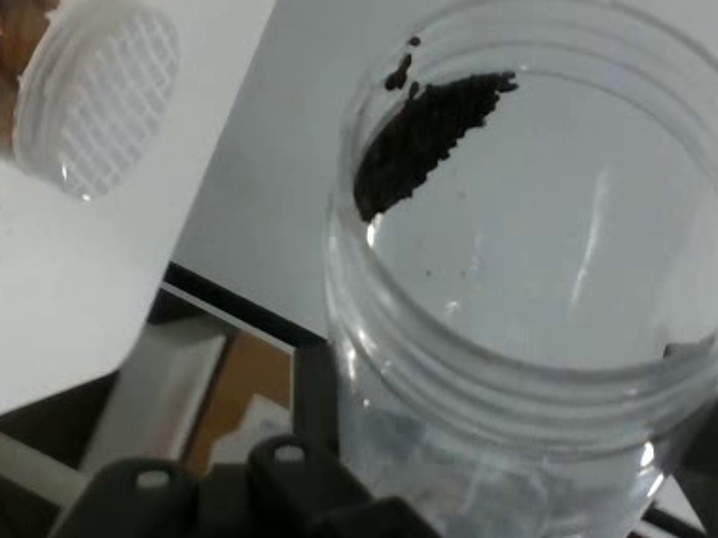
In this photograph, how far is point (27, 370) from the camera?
2.184 feet

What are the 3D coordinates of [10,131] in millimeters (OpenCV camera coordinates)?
(-103, -41, 338)

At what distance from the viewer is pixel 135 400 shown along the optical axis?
1.214 meters

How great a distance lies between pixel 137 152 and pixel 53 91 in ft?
0.185

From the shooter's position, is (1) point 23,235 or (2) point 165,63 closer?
(2) point 165,63

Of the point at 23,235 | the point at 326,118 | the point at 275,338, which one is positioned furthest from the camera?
the point at 326,118

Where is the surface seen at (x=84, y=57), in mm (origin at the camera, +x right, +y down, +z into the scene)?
(-79, -61, 327)

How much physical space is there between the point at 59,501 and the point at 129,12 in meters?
0.917

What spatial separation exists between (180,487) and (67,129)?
21.4 centimetres

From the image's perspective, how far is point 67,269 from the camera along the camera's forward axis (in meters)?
0.656

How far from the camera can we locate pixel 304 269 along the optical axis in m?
1.097

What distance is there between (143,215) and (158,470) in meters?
0.594

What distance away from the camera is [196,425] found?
4.429ft

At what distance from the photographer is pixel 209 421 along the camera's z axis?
4.417 ft

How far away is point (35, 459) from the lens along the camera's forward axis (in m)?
1.184

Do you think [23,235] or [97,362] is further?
[97,362]

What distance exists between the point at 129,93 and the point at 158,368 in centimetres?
87.3

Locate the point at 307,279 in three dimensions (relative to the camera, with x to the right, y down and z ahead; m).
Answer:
(-0.049, 0.010, 1.098)

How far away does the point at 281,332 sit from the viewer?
91.9cm

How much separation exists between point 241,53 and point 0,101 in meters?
0.434

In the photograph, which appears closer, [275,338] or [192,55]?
[192,55]

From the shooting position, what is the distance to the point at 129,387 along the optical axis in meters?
1.215

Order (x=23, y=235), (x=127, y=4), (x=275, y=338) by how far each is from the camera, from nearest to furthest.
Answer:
(x=127, y=4), (x=23, y=235), (x=275, y=338)
